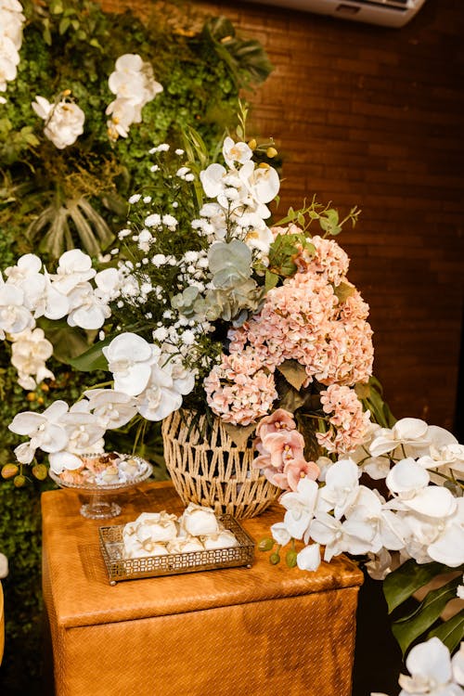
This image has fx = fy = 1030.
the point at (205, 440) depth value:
1.72 m
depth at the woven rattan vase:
1.73 m
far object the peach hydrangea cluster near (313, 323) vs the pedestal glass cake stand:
the pedestal glass cake stand
